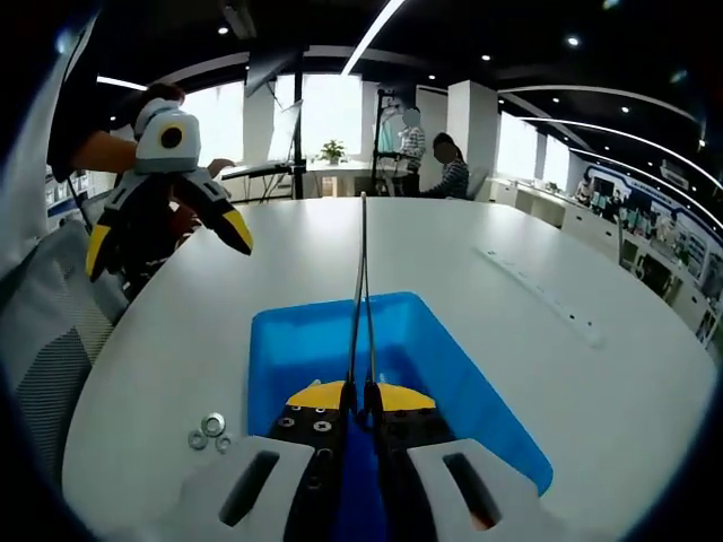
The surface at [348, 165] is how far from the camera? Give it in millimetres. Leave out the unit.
2541

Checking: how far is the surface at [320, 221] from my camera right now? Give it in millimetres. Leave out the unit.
508

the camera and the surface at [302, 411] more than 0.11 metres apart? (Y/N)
N.

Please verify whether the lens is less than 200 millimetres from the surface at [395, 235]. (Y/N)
N.

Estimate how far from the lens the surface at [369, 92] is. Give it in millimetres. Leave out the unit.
3398

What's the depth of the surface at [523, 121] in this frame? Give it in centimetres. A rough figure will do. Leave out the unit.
354

